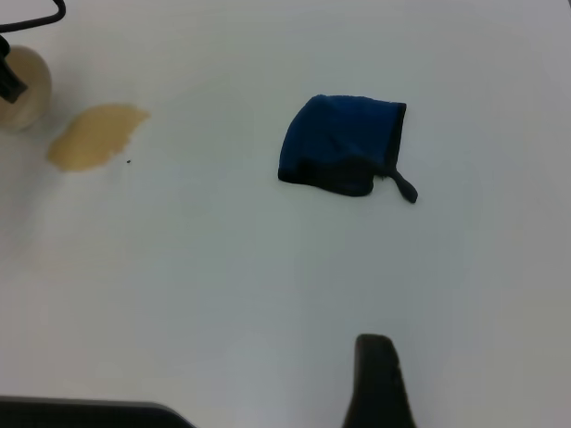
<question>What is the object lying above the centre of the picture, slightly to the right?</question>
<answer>It is a folded dark blue cloth with a black edge.</answer>
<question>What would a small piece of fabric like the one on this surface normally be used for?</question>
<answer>Wiping up spills and cleaning surfaces.</answer>
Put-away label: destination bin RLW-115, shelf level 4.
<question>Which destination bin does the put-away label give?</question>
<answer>The label gives destination bin RLW-115.</answer>
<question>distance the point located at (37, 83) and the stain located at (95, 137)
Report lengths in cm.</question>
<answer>8</answer>
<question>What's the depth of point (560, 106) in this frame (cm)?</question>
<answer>64</answer>
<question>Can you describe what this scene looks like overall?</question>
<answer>A mostly bare, pale surface has a folded dark blue cloth on it and a yellowish-brown patch that looks like a spill. A rounded beige object and a dark, thin curved part show at the left edge. Dark parts, probably the gripper's, reach in from the bottom.</answer>
